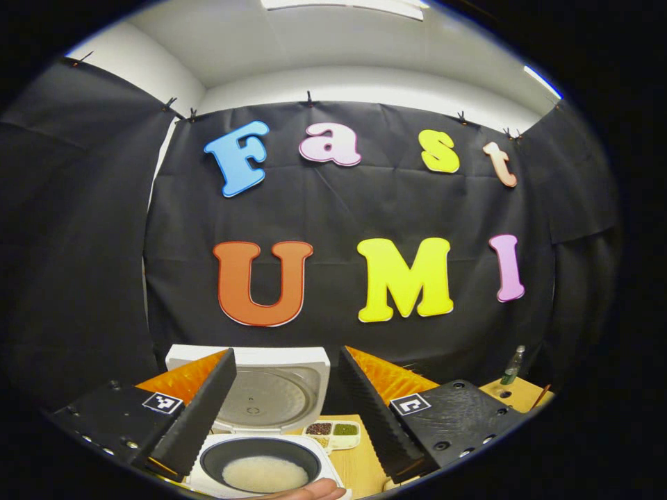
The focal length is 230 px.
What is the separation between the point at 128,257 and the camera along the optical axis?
0.460 m

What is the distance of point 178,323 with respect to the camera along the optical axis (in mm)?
531

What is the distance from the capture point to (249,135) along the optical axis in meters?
0.704

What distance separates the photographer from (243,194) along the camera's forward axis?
0.678m

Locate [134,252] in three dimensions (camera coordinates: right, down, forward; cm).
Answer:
(-61.4, 0.5, 48.5)

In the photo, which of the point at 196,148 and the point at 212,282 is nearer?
the point at 212,282

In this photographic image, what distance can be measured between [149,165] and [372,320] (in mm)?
977

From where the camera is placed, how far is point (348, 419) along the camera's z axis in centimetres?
51.5

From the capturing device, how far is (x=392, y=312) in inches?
24.97

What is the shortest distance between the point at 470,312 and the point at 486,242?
292mm

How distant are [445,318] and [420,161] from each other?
0.623m

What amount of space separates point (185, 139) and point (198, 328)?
2.810ft

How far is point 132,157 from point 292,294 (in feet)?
2.565

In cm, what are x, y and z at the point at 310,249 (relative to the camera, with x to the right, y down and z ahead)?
(-6.9, -0.1, 65.6)

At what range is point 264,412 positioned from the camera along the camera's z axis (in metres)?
0.249

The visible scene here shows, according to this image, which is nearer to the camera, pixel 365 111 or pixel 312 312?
pixel 312 312

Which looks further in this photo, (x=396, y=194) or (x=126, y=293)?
(x=396, y=194)

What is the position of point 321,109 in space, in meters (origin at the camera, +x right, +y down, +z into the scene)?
(-0.021, -0.656, 0.742)

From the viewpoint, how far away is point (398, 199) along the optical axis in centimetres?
70.0

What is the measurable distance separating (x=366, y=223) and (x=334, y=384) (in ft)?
1.884

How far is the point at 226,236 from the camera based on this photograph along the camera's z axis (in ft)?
2.103
